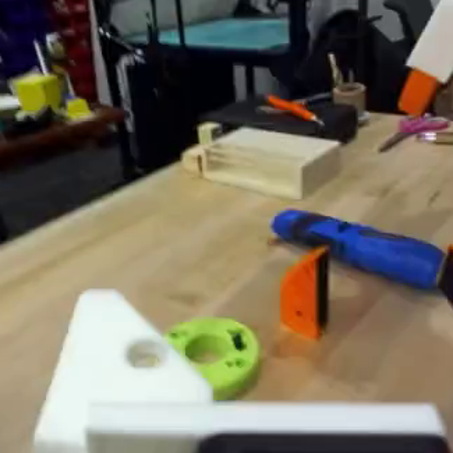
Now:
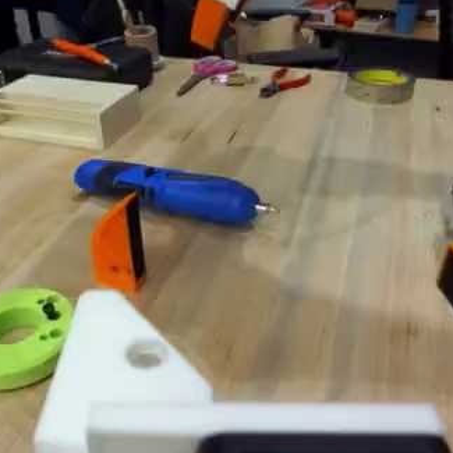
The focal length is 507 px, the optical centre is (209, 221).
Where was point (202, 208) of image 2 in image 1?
[392, 267]
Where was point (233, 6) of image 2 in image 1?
[446, 77]
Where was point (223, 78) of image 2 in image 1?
[431, 136]
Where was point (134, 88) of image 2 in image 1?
[336, 144]
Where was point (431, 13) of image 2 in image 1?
out of view
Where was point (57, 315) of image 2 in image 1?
[243, 346]
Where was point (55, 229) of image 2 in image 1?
[249, 268]
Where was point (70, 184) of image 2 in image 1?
[267, 230]
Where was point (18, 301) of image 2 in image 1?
[212, 328]
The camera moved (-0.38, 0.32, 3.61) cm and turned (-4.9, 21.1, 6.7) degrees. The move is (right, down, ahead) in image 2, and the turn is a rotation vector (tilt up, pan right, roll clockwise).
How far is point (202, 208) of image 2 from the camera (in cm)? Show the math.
Match in image 1: (392, 267)
Lens distortion: small
Without the rotation = (392, 267) rotated by (4.9, -21.1, -6.7) degrees = (199, 212)
Parallax in y = 212 - 208 = 4 px, too small to triangulate
Estimated depth ~ 49.4 cm
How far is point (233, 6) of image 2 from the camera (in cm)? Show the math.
Match in image 1: (446, 77)
Lens distortion: small
Without the rotation = (446, 77) rotated by (4.9, -21.1, -6.7) degrees = (229, 29)
Parallax in y = 29 - 6 = 23 px
Pixels from centre = 29 - 221 = -192 px
Depth = (focal length * move down - pixels from centre * move ahead) / parallax = (507 * 0.32 - (-192) * 3.61) / 23 = (162.24 - (-693.12)) / 23 = 855.36 / 23 = 37.2 cm
